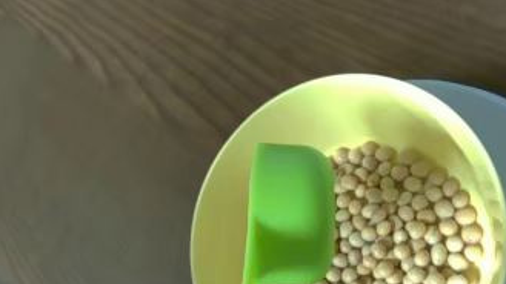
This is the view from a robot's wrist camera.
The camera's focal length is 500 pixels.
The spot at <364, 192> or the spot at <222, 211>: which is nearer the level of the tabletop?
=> The spot at <364, 192>
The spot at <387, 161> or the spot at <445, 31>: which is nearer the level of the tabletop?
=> The spot at <445, 31>
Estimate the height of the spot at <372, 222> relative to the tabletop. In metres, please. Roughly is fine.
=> 0.05 meters
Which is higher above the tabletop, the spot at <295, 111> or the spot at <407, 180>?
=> The spot at <295, 111>
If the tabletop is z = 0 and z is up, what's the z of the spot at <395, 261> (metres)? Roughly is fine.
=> 0.05 meters
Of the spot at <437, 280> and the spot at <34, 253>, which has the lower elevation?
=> The spot at <34, 253>
